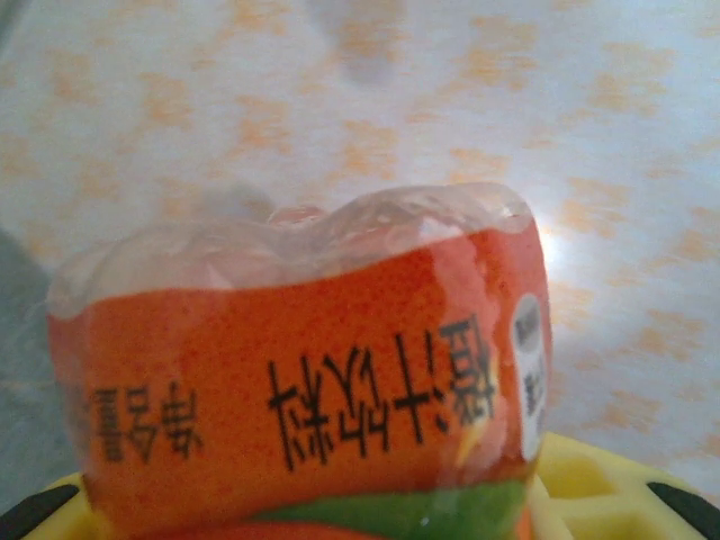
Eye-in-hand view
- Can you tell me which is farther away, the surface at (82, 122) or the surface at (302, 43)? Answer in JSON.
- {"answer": "surface at (82, 122)"}
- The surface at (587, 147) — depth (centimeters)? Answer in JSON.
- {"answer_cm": 33.4}
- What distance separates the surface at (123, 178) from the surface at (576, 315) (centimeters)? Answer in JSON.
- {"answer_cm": 45.6}
